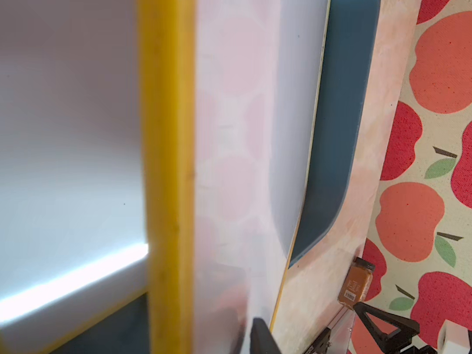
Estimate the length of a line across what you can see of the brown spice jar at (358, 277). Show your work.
True size ≈ 10.7 cm
Opposite edges: (347, 308), (365, 261)
Size in the image = √((365 - 347)² + (308 - 261)²) = 50 px
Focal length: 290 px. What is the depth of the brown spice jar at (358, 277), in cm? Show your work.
Depth = focal length · true size / size in the image = 290 · 10.7 / 50 = 62.1 cm
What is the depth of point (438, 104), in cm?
63.1
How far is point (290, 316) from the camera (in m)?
0.485
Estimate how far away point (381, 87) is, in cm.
52.6
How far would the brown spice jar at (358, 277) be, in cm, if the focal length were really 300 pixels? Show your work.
Depth = focal length · true size / size in the image = 300 · 10.7 / 50 = 64.2 cm
